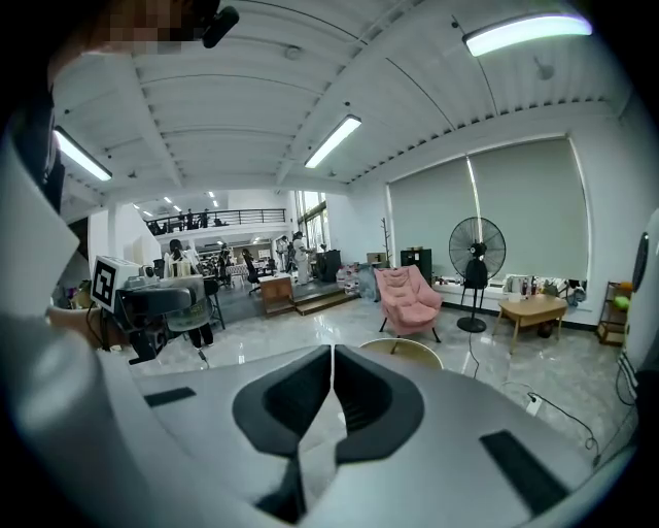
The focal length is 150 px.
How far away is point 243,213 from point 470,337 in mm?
7723

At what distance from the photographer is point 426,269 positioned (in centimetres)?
234.6

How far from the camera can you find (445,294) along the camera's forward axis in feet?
7.948

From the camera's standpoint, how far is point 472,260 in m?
1.614

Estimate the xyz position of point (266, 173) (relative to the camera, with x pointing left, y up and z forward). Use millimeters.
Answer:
(1421, 2009, 2915)

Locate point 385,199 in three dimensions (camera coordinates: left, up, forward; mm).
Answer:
(-1229, 1544, 3298)

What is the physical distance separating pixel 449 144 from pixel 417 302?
2629mm

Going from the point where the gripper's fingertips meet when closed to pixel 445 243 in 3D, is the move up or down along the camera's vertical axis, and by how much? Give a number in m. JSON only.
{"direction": "up", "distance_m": 0.479}

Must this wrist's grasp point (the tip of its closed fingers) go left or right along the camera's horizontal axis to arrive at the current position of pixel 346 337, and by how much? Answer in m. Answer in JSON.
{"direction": "right", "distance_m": 0.206}

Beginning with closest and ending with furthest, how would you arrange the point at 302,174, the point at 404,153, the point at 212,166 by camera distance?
the point at 212,166 → the point at 404,153 → the point at 302,174

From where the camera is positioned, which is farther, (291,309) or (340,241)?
(340,241)

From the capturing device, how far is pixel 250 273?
3.555 m

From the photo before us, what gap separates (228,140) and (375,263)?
3.424 m

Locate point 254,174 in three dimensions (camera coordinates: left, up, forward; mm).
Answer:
(1633, 1947, 2809)

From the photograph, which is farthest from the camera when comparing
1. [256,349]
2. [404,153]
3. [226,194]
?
[226,194]

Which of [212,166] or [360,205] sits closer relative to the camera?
[212,166]

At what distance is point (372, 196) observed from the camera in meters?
3.535

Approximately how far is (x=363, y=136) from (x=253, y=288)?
177.98 inches

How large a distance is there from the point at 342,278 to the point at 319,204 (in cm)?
334.4

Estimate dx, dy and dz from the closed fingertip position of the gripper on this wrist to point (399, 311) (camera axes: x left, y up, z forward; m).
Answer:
(-0.693, -0.409, 1.382)

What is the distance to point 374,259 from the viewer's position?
11.951 ft

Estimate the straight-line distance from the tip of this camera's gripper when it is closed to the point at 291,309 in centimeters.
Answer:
327.8

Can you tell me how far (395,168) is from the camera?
2.811 m

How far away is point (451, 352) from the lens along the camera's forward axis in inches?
52.55

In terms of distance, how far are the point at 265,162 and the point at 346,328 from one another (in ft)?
10.730

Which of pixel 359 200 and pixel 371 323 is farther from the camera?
pixel 359 200

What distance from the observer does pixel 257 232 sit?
6444 millimetres
